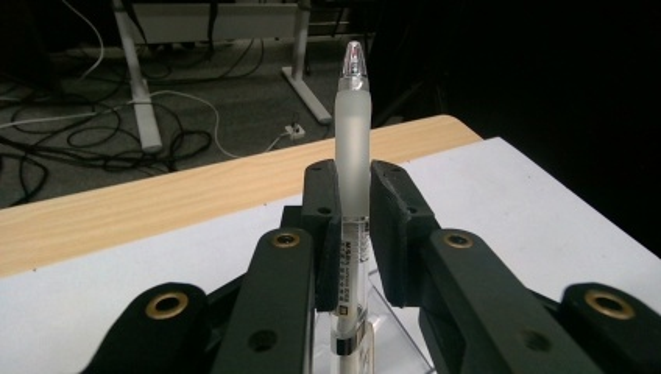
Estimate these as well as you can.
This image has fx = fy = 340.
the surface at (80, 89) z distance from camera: 58.5 in.
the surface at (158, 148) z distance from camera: 50.9 in.
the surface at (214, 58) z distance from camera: 73.3 in.
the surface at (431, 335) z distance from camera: 3.0 in.
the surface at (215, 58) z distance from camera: 73.4 in.
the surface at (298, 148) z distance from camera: 18.2 in.
